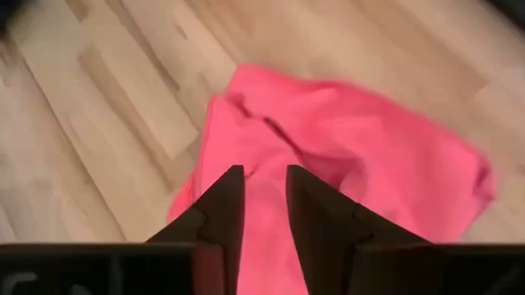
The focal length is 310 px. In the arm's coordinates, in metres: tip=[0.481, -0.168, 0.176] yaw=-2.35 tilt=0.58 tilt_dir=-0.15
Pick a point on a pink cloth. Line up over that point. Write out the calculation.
Pink cloth: at (348, 149)
Where the gripper would land: (322, 164)
Gap right in the picture ≈ 0.022 m
Gap up in the picture ≈ 0.012 m
Picture right, in the arm's axes = (cos(yaw), sin(yaw)) = (cos(-2.35), sin(-2.35)) = (-0.703, -0.711)
Picture up, in the arm's axes = (-sin(yaw), cos(yaw)) = (0.711, -0.703)
Move = gap right × picture right + gap up × picture up = 0.022 × (-0.703, -0.711) + 0.012 × (0.711, -0.703) = (-0.007, -0.024) m
Target = tip + move = (0.481, -0.168) + (-0.007, -0.024) = (0.474, -0.192) m
Length of the move = √((-0.007)² + (-0.024)²) = 0.025 m
Already lined up (within 0.02 m)? 0.025 ≥ 0.02, so no
